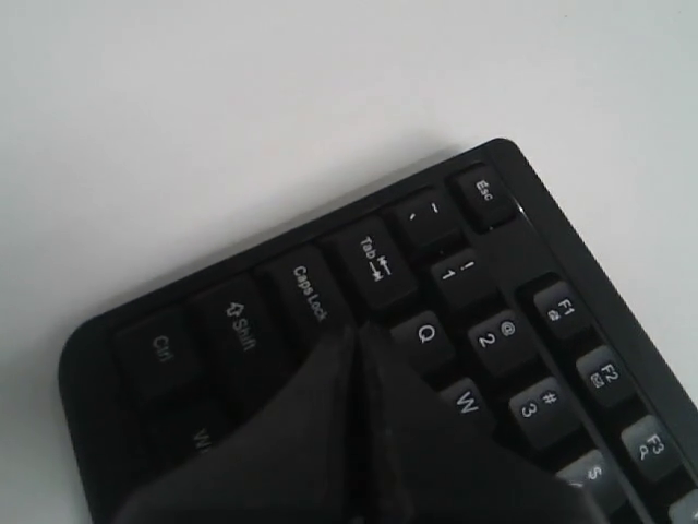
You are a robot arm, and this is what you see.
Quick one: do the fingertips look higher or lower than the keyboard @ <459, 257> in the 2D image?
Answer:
lower
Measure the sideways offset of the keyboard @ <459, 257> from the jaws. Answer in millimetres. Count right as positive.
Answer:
29
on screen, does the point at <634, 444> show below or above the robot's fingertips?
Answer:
below
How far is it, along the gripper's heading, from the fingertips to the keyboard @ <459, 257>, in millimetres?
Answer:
33
